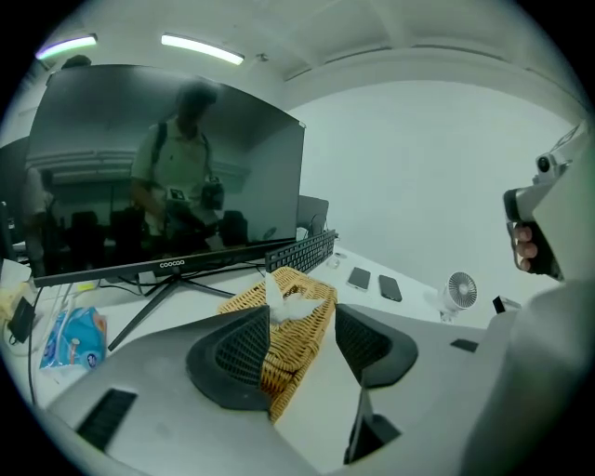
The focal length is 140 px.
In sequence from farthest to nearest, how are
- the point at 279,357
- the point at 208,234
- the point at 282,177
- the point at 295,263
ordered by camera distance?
the point at 295,263, the point at 282,177, the point at 208,234, the point at 279,357

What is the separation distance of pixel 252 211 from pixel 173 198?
0.156 metres

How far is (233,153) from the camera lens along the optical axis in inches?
9.26

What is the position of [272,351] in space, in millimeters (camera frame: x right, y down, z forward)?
(-28, 124, 124)

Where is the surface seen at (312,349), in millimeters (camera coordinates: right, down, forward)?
(16, 129, 135)

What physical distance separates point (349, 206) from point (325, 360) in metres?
0.718

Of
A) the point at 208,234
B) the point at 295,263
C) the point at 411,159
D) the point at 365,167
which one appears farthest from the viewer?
the point at 365,167

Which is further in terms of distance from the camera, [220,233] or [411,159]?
[411,159]

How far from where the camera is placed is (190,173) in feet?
0.624

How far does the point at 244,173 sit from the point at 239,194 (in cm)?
4.6

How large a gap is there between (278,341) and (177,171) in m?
0.291

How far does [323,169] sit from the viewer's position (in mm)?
844

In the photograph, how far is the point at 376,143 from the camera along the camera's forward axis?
1.962 feet

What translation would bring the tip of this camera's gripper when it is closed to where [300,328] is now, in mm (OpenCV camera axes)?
(-6, 65, 52)

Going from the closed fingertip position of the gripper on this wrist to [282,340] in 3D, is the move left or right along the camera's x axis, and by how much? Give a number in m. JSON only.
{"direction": "left", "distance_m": 0.028}

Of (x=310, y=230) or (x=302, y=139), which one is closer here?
(x=302, y=139)

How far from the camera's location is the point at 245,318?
77 mm

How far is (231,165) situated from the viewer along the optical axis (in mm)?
239

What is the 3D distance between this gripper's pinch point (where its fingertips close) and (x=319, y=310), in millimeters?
107

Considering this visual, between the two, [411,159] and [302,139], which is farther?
[411,159]

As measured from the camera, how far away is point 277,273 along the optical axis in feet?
0.879

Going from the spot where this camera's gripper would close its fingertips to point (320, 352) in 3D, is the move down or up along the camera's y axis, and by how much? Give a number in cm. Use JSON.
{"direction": "down", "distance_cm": 15.8}

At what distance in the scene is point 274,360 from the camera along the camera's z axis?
11.6cm

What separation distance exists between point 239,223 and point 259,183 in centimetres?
9.9

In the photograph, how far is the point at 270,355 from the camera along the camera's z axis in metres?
0.121

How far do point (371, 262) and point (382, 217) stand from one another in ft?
0.774

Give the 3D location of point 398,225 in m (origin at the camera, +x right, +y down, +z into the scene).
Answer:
(0.469, -0.055, 0.581)
